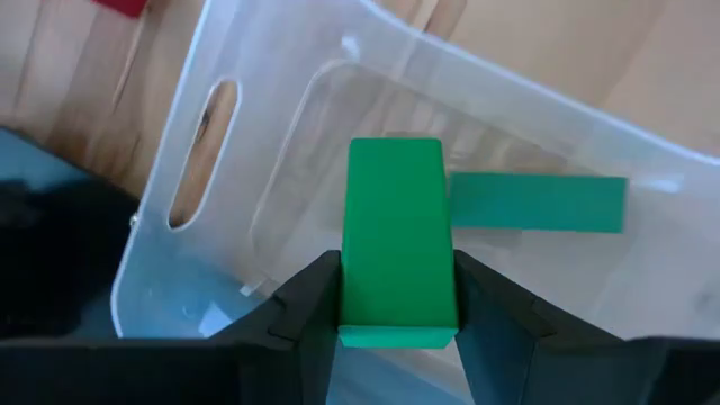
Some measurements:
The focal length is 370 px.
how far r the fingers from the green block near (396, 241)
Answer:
about 0.6 inches
